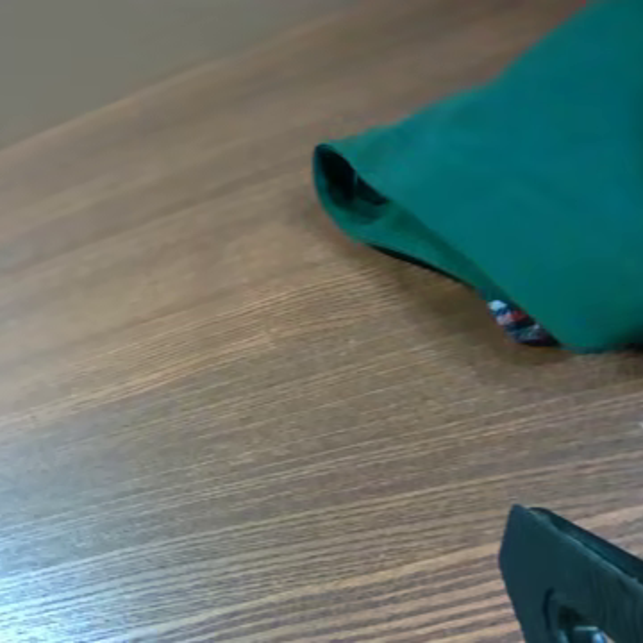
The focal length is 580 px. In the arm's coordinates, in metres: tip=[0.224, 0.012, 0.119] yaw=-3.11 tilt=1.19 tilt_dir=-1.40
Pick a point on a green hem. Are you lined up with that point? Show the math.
Green hem: at (636, 199)
Where the gripper would land if lowered straight down: below the image
Error right in the image ≈ 0.131 m
Error up in the image ≈ 0.145 m
Image right, in the arm's axes = (cos(yaw), sin(yaw)) = (cos(-3.11), sin(-3.11)) = (-1.000, -0.032)
Image up, in the arm's axes = (-sin(yaw), cos(yaw)) = (0.032, -1.000)
Move = error right × image right + error up × image up = 0.131 × (-1.000, -0.032) + 0.145 × (0.032, -1.000) = (-0.126, -0.149) m
Goal = tip + move = (0.224, 0.012) + (-0.126, -0.149) = (0.098, -0.137) m
Length of the move = √((-0.126)² + (-0.149)²) = 0.195 m
Lined up (within 0.02 m)? 0.195 ≥ 0.02, so no
